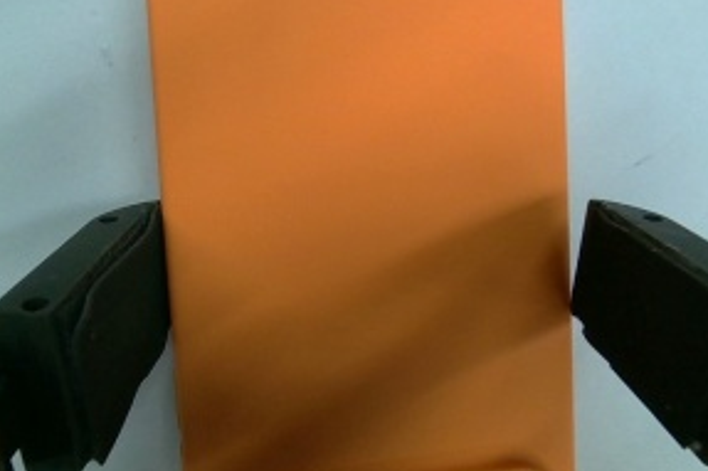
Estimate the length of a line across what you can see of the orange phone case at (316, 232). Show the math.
Real size ≈ 6.7 cm
Edges: (167, 237), (567, 226)
Apparent size = √((567 − 167)² + (237 − 226)²) = 400 px
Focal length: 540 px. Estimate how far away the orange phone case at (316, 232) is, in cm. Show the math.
Depth = focal length × real size ÷ apparent size = 540 × 6.7 ÷ 400 = 9.0 cm
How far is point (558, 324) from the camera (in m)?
0.09
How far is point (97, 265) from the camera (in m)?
0.07
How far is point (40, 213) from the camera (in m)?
0.10
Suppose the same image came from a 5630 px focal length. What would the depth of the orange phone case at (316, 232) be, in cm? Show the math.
Depth = focal length × real size ÷ apparent size = 5630 × 6.7 ÷ 400 = 94.3 cm
